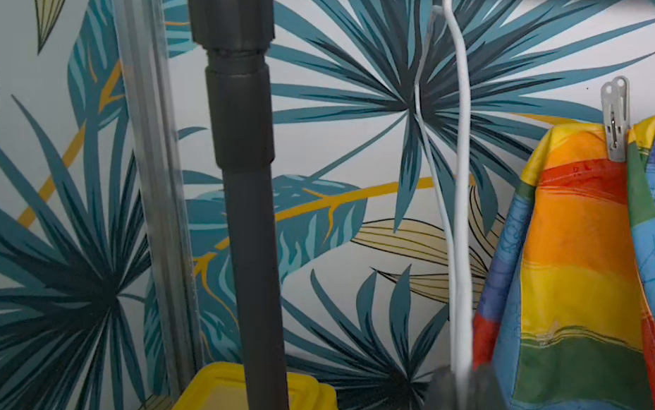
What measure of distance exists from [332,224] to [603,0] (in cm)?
43.2

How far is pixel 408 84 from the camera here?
55.3 cm

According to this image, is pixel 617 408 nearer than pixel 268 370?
No

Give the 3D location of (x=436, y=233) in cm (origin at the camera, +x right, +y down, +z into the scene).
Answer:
(14.8, 3.7, 63.9)

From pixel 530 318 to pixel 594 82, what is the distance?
11.81 inches

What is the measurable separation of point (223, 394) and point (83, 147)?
28.7 centimetres

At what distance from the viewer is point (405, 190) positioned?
2.034 feet

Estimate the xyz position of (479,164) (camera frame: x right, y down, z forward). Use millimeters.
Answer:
(191, -45, 581)

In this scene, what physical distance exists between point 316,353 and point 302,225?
202 mm

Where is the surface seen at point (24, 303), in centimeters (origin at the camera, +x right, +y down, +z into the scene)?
(-25.0, 7.2, 52.5)

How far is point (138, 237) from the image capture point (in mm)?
676

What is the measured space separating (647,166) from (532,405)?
0.208 m

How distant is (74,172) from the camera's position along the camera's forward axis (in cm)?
55.1

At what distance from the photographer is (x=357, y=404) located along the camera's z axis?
800mm

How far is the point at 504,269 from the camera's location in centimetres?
38.8

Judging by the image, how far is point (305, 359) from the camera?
30.69 inches

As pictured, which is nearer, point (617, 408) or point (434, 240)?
point (617, 408)

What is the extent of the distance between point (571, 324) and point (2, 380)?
47.9 centimetres

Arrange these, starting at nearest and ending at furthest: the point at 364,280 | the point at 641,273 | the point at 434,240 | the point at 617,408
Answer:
the point at 641,273 → the point at 617,408 → the point at 434,240 → the point at 364,280

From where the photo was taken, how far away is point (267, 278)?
27.4 cm

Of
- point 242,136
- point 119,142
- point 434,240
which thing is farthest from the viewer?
point 434,240

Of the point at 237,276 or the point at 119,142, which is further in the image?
the point at 119,142

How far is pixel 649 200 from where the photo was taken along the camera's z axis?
25.5cm
